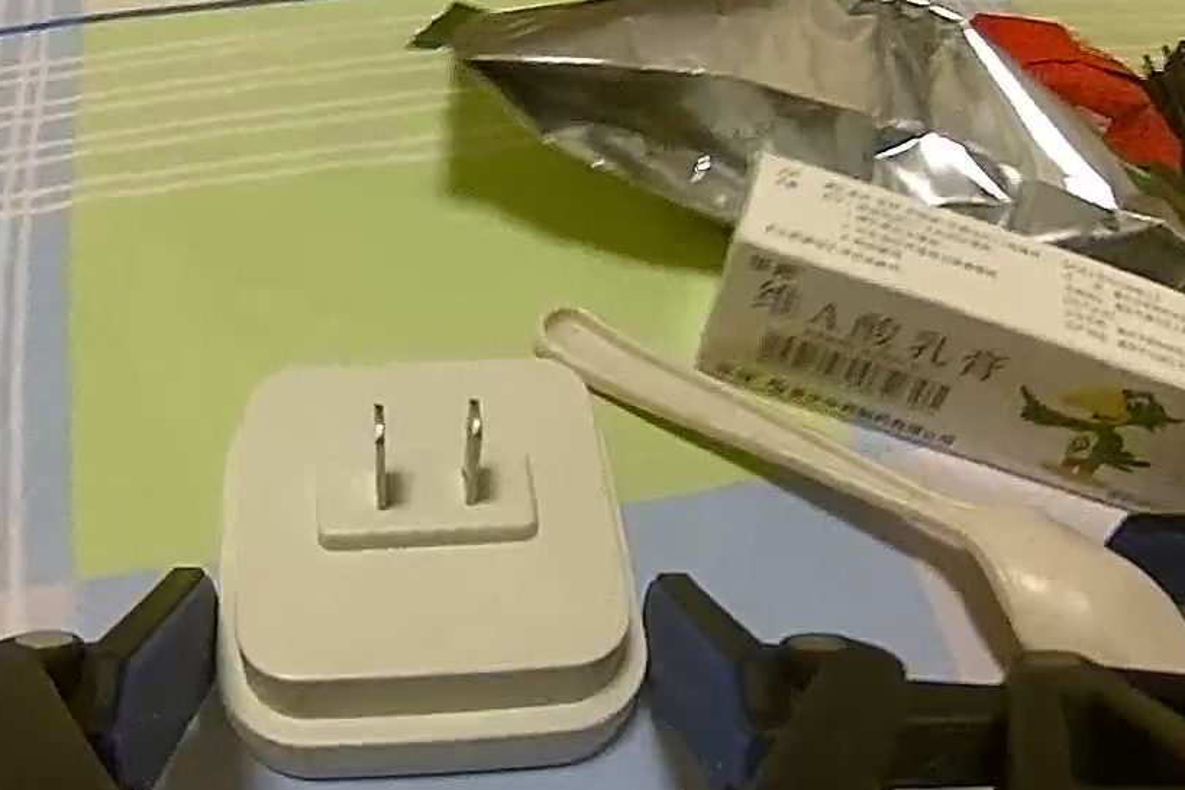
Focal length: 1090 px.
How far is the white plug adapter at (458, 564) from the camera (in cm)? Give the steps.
Actual size ≈ 5.6 cm
Edges: (218, 576), (629, 556)
Apparent size = √((629 − 218)² + (576 − 556)²) = 411 px
Depth = focal length × actual size ÷ apparent size = 1090 × 5.6 ÷ 411 = 14.9 cm
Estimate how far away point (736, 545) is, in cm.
18.8
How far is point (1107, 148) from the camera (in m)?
0.199
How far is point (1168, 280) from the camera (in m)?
0.187
